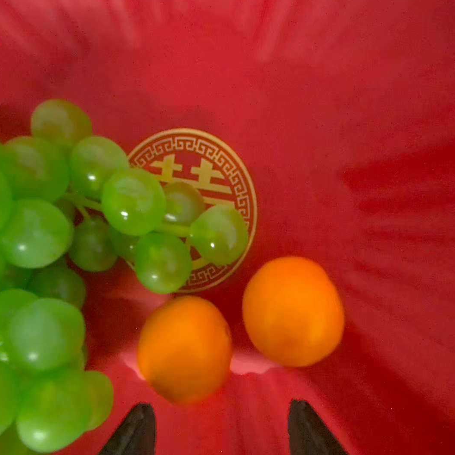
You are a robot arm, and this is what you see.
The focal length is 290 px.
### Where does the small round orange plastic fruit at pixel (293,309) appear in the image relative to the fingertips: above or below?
Above.

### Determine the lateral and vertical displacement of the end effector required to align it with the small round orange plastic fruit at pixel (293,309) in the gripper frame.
2.2cm right; 3.6cm up.

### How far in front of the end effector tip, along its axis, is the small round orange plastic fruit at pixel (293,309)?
0.5cm.

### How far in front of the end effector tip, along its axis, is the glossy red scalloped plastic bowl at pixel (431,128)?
2.5cm.

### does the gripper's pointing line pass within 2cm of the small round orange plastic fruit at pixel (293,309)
Nope.

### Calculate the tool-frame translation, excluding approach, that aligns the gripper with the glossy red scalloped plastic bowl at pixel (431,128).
6.1cm right; 8.0cm up.

